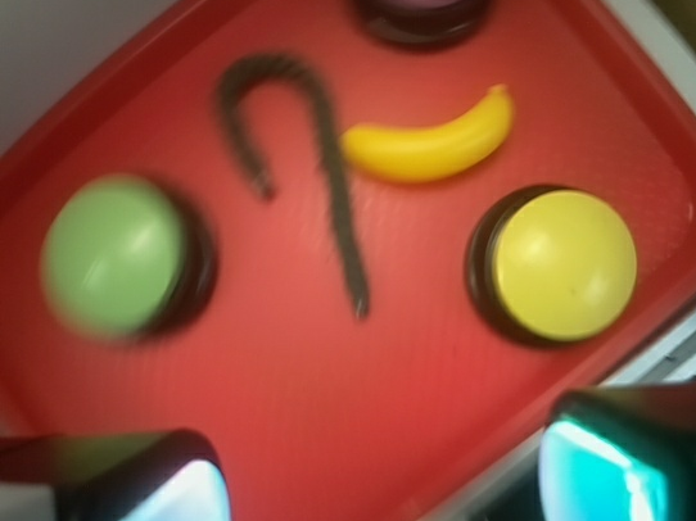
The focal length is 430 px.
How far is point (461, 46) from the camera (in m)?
0.239
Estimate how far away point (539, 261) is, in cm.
20.3
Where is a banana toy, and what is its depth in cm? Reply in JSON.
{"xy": [430, 139], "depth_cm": 21.8}
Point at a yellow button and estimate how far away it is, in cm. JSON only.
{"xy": [561, 263], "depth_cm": 20.3}
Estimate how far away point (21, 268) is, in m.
0.241
